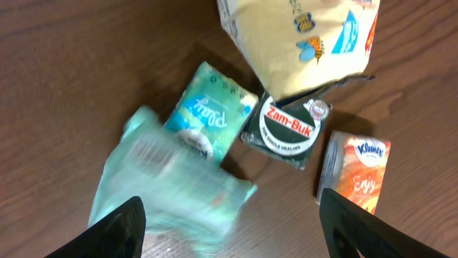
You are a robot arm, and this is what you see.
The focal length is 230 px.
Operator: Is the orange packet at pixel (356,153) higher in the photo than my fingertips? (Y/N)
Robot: Y
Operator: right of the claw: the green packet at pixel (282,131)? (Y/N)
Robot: Y
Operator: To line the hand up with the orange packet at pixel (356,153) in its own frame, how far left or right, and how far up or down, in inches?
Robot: right 4.5 inches, then down 1.3 inches
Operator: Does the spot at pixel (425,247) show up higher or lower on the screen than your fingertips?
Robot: lower
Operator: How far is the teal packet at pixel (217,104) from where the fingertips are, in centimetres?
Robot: 9.5 centimetres
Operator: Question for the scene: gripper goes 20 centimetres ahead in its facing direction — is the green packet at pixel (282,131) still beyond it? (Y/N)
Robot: N
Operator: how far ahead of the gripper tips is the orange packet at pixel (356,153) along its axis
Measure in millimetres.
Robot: 105 millimetres
